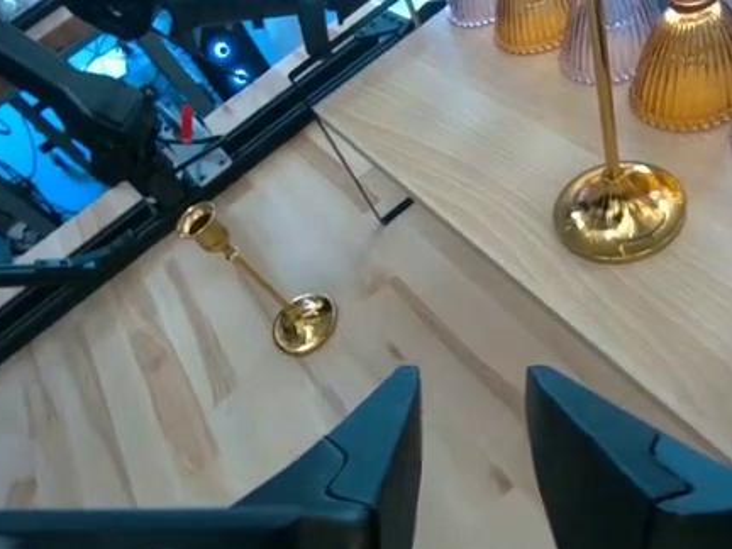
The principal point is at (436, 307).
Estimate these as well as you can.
Find the gold candlestick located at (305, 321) in the camera frame (x right, y down, z forward) and report its coordinates in inches.
[-4.7, 0.7, 20.3]
